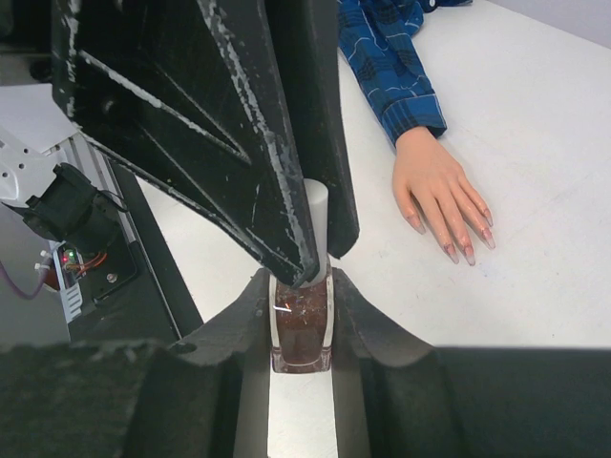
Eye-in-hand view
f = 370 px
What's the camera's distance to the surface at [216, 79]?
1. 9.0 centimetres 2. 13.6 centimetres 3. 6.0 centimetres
1
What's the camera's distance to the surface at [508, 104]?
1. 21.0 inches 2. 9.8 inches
1
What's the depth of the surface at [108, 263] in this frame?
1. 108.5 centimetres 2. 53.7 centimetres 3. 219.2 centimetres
2
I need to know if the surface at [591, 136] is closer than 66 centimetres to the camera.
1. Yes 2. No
1
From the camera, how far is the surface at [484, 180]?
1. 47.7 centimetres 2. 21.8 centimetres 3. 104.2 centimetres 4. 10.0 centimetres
1
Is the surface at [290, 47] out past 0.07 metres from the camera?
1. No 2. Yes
2
